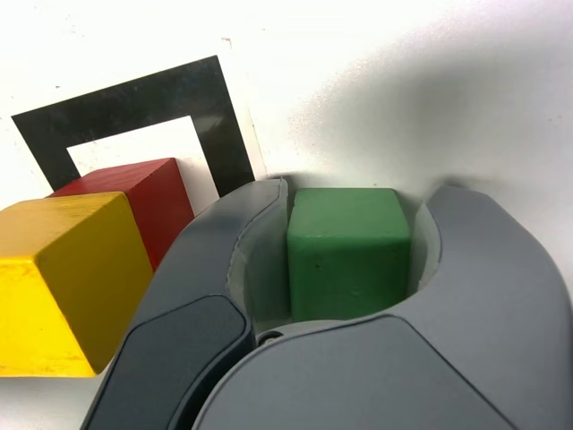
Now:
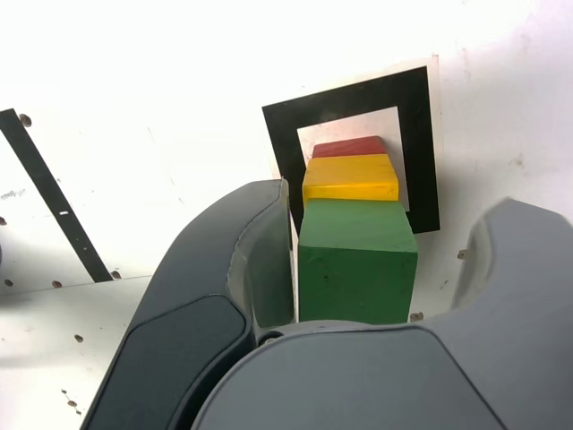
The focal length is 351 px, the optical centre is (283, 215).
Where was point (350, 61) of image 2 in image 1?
[110, 49]
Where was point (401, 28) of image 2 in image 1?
out of view
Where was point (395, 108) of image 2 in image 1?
[188, 119]
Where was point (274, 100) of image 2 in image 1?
[27, 108]
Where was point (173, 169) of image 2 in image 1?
out of view
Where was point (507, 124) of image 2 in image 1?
[346, 140]
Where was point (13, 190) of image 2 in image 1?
out of view
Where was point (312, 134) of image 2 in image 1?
[88, 155]
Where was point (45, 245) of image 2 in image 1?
out of view
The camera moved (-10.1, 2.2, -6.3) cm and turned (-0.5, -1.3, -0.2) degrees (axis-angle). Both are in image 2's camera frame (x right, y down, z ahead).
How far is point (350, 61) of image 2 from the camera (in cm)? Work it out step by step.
In image 1: (110, 49)
Lens distortion: small
With the camera's turn undone = (110, 49) rotated by (0.5, 1.3, 0.2) degrees = (120, 46)
Parallax in x = 120 - 350 = -230 px
Pixels from centre = 120 - 283 = -163 px
Depth = (focal length * move right - pixels from centre * move ahead) / parallax = (351 * (-10.1) - (-163) * (-6.3)) / (-230) = (-3545.1 - 1026.9) / (-230) = -4572 / (-230) = 19.9 cm
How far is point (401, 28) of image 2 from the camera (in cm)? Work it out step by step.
In image 1: out of view, so can't triangulate
Estimated depth ~ 18.7 cm
